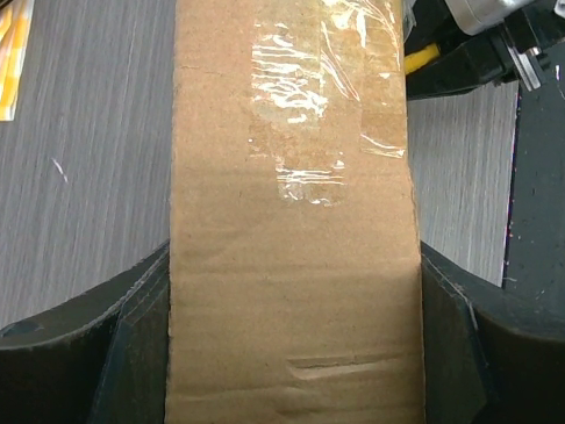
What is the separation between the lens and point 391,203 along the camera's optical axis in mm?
108

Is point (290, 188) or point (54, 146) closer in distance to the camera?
point (290, 188)

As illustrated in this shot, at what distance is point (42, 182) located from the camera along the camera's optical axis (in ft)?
1.271

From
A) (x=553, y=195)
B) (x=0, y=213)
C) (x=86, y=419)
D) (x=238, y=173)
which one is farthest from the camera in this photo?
(x=0, y=213)

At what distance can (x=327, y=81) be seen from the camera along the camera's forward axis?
0.110m

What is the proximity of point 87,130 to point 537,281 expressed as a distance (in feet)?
1.284

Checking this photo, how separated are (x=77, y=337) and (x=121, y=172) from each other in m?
0.333

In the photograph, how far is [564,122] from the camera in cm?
36.5

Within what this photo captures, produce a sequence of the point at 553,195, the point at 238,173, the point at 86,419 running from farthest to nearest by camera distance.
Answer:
1. the point at 553,195
2. the point at 238,173
3. the point at 86,419

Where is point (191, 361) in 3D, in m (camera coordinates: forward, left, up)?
(0.103, 0.020, -0.033)

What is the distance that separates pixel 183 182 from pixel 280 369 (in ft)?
0.155

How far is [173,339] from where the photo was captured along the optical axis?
0.339 feet

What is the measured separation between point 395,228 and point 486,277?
29.5 cm

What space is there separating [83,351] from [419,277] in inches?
2.84

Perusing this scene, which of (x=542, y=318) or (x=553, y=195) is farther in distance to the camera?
(x=553, y=195)

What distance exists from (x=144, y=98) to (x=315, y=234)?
32.3cm

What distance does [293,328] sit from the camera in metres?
0.103

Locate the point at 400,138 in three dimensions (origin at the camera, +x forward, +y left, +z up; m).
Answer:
(0.110, -0.029, 0.018)

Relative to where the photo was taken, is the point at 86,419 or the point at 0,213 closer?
the point at 86,419

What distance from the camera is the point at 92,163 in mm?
386

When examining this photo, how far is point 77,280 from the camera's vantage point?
382 millimetres

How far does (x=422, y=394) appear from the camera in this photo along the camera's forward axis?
0.104m

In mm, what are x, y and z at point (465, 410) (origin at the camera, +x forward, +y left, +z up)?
(85, -35, -37)
